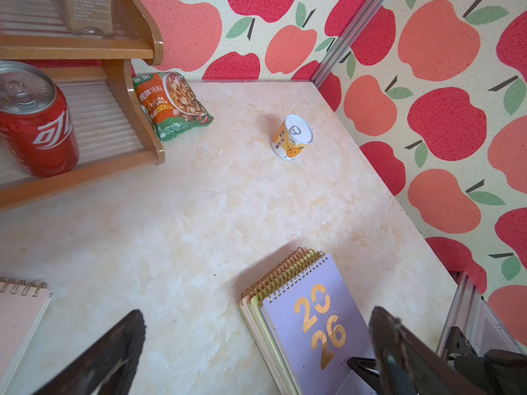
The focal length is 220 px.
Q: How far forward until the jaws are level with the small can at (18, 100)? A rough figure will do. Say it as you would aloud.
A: six inches
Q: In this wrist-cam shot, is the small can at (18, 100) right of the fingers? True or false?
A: false
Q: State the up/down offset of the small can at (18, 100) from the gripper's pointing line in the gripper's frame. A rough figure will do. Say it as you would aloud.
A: up three inches
